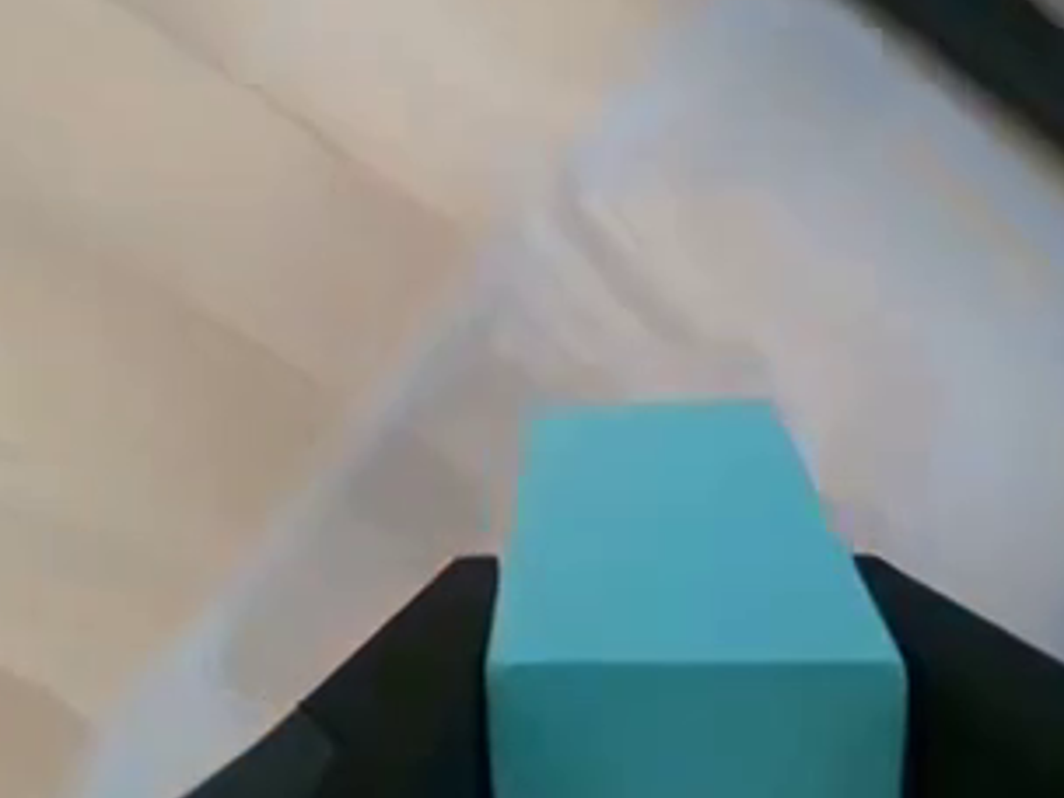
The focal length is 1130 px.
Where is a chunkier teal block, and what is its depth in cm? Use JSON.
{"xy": [698, 666], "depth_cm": 7.9}
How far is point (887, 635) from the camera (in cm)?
8.2
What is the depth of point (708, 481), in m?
0.11
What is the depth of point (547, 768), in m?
0.08
